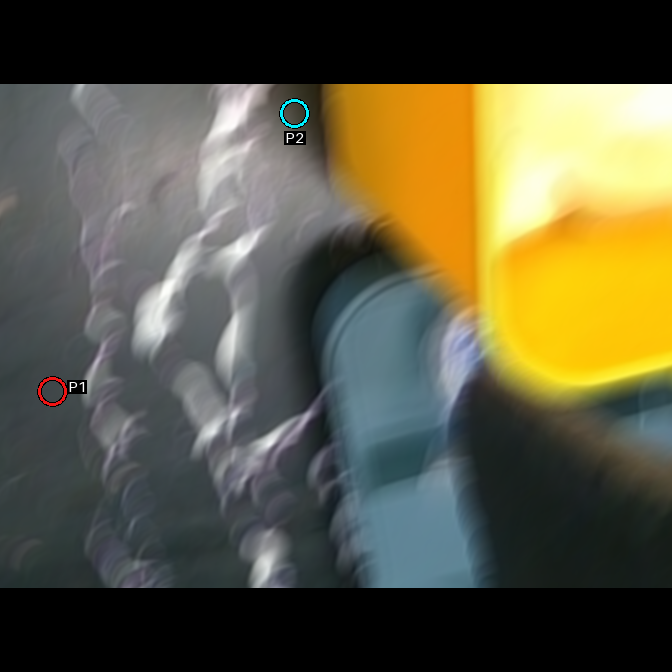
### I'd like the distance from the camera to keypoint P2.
That's 31.4 centimeters.

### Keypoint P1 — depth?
Depth: 32.9 centimeters.

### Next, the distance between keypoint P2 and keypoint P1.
approx 12.1 centimeters

